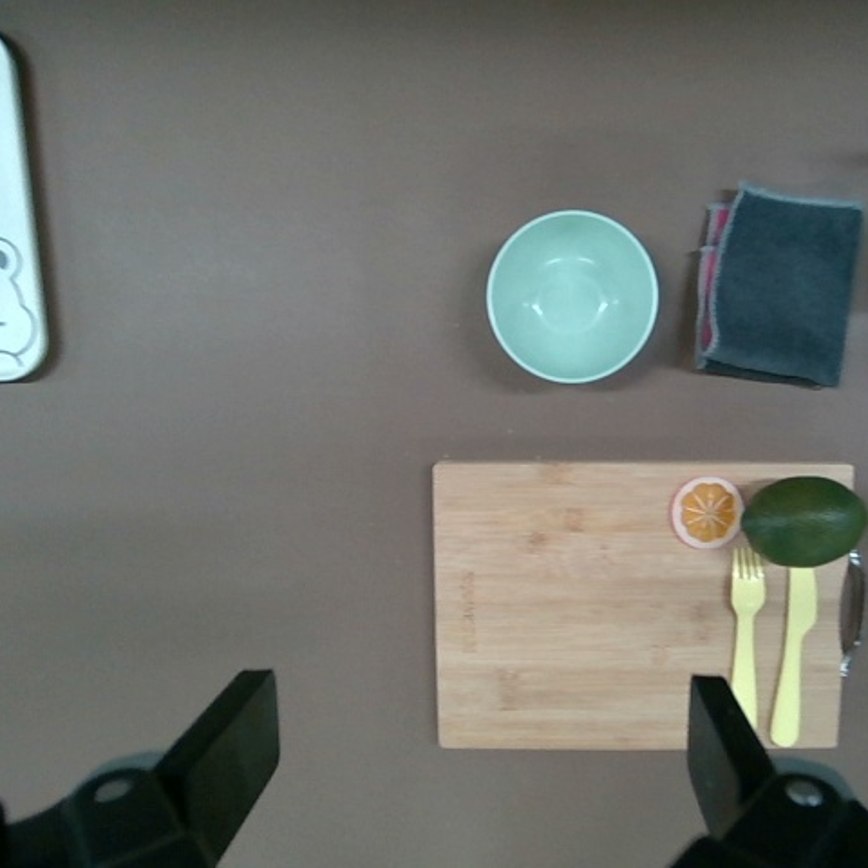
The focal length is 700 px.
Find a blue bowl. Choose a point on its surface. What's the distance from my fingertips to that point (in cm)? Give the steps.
Where the fingertips would meet: pixel (490, 691), depth: about 16.4 cm
Blue bowl: pixel (574, 293), depth: about 54.0 cm
Ahead = object depth - fingertip depth = 54.0 - 16.4 = 37.6 cm
Right of the fingertips: about 4.0 cm
Down from the fingertips: about -17.0 cm
Total distance = sqrt(ahead^2 + right^2 + down^2) = sqrt(37.6^2 + 4.0^2 + (-17.0)^2) = 41.5 cm
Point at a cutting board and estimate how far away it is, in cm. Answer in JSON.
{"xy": [577, 615], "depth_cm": 56.6}
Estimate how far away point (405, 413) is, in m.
0.562
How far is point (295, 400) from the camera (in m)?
0.562
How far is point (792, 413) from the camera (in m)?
0.559
